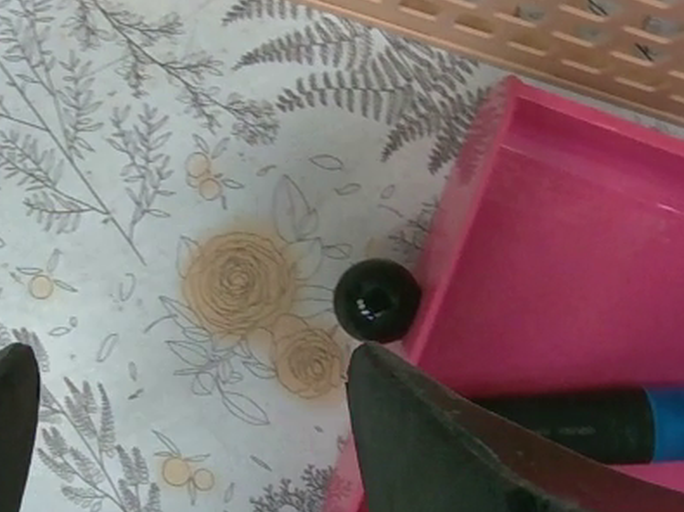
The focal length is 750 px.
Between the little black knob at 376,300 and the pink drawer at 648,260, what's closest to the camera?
the little black knob
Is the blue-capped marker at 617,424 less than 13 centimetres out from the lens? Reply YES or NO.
NO
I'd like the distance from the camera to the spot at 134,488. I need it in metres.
about 0.280 metres
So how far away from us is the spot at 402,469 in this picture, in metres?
about 0.114 metres
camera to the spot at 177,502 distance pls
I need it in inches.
about 11.2 inches
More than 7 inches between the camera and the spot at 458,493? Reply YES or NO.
NO
